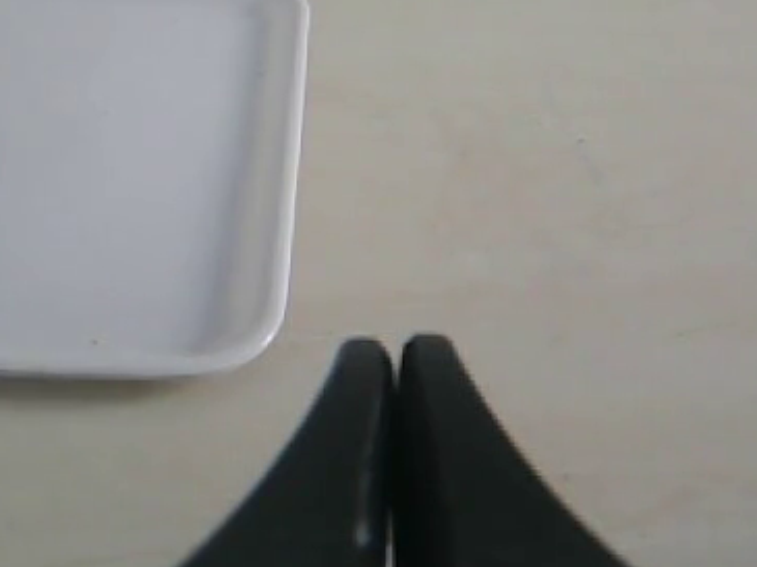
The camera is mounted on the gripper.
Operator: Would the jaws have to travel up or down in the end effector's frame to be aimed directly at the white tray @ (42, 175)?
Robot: down
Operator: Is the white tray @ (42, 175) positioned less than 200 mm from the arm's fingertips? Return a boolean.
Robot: false
